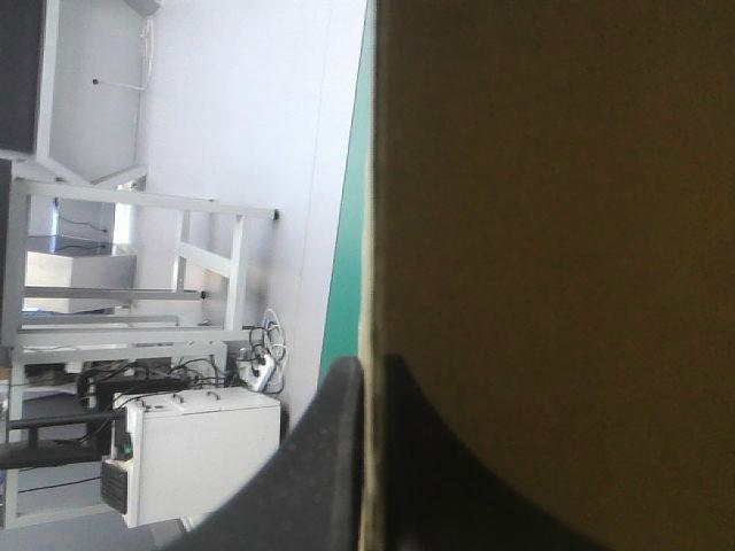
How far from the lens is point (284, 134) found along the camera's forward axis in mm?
2402

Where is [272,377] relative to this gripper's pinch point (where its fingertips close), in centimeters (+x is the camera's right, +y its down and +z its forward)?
(-39.2, 53.1, 233.9)

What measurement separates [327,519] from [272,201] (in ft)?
8.04

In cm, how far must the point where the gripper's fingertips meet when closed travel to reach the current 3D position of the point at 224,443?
245.3

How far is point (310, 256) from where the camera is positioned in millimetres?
2204

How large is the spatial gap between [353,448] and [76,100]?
3.60 m

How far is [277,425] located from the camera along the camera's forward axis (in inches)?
97.95

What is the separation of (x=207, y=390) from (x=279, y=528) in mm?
2743

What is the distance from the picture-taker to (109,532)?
2.98 metres

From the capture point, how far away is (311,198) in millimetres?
2193

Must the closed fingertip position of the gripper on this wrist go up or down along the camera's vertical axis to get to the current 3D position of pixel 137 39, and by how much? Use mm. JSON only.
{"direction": "up", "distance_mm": 1257}

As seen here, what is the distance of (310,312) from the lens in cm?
218.9

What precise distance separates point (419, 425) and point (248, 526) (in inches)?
1.27

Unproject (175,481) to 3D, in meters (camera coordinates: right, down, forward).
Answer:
(-0.740, 0.925, 2.257)

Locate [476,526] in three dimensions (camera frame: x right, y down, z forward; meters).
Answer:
(0.012, 0.030, 0.062)

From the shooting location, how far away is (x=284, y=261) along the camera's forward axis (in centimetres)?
239.4

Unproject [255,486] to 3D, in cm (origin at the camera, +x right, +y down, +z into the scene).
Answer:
(-1.4, 3.0, 7.2)

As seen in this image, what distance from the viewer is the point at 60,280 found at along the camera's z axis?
3.32m

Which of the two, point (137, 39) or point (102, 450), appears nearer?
point (102, 450)

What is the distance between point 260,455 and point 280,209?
1060 millimetres

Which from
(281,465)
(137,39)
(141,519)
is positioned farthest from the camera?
(137,39)

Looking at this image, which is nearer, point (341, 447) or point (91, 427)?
point (341, 447)

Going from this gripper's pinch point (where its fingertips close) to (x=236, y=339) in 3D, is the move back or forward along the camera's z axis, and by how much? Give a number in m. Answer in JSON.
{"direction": "forward", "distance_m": 2.621}

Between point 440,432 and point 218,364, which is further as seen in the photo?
point 218,364

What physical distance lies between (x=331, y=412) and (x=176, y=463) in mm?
2431

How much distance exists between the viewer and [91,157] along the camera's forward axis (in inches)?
127.37

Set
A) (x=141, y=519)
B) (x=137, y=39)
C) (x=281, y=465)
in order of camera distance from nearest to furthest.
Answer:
1. (x=281, y=465)
2. (x=141, y=519)
3. (x=137, y=39)
